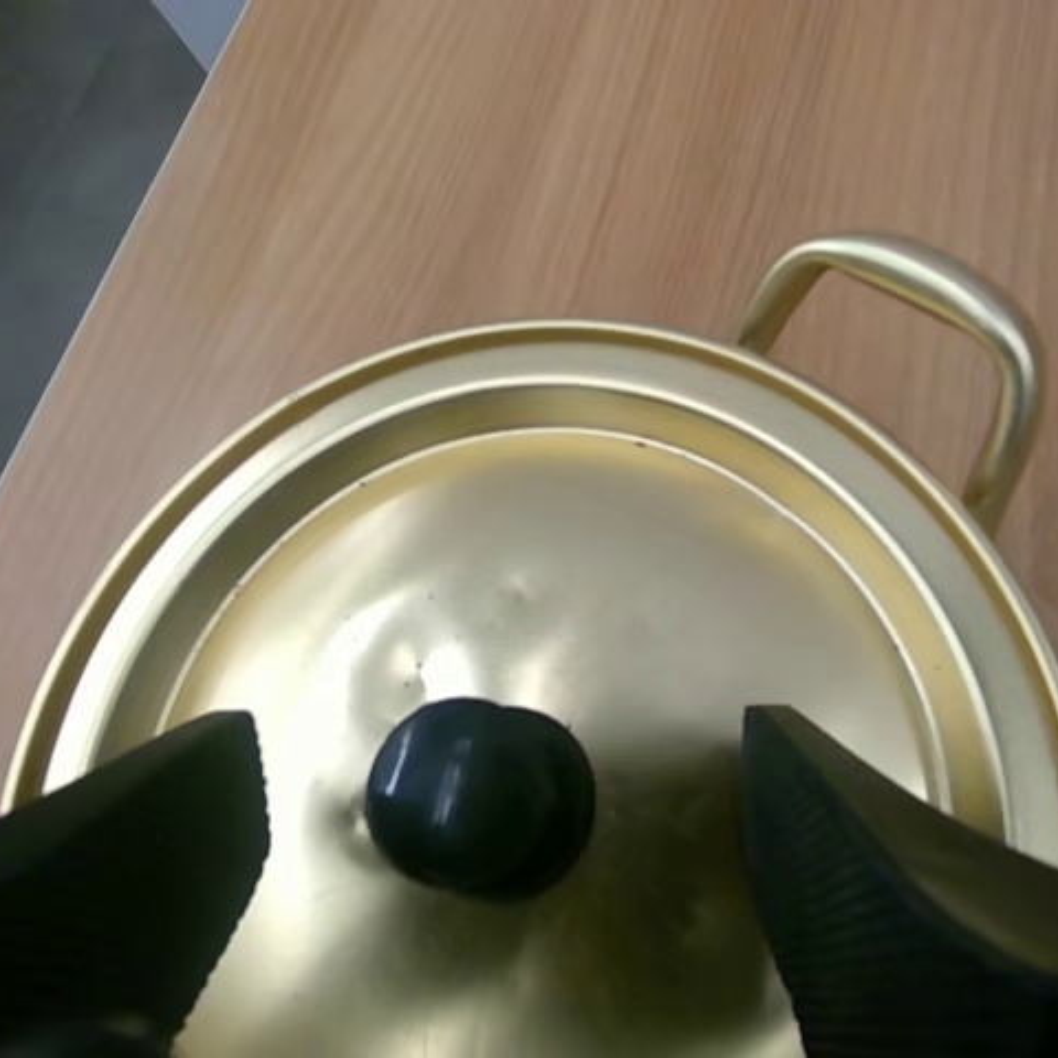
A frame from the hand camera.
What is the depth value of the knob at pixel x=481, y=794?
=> I'd estimate 106 mm.
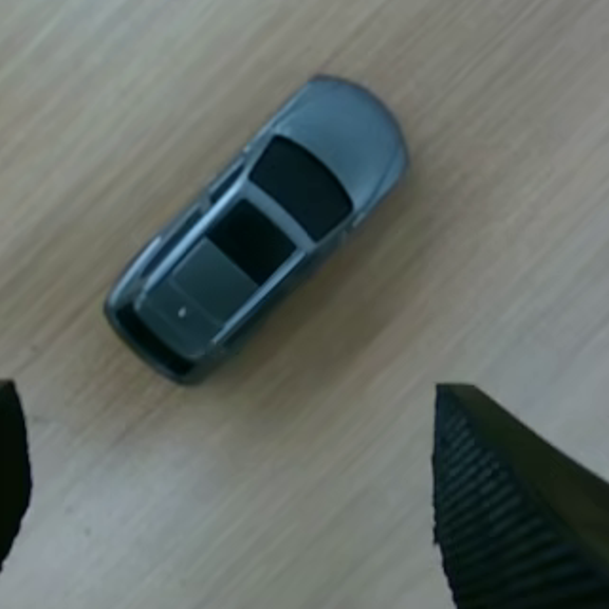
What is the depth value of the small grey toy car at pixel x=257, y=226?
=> I'd estimate 131 mm.
